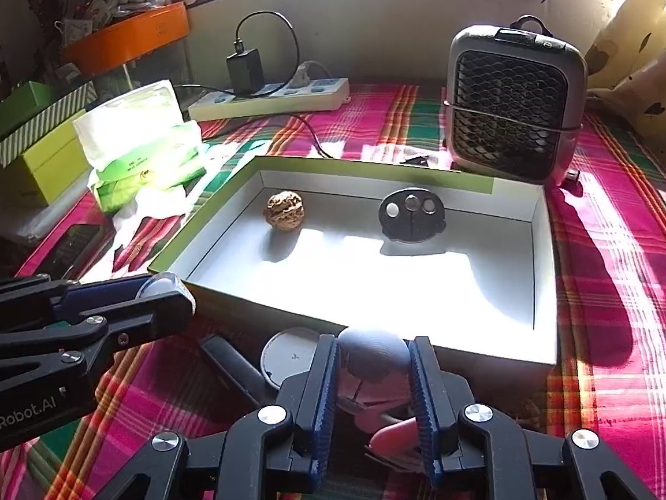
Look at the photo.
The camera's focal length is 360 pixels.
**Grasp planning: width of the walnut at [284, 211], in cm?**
3.0 cm

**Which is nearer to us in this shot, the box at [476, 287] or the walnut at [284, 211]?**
the box

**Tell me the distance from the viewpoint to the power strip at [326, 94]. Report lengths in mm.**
435 mm

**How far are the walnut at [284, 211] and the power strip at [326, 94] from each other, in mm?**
260 mm

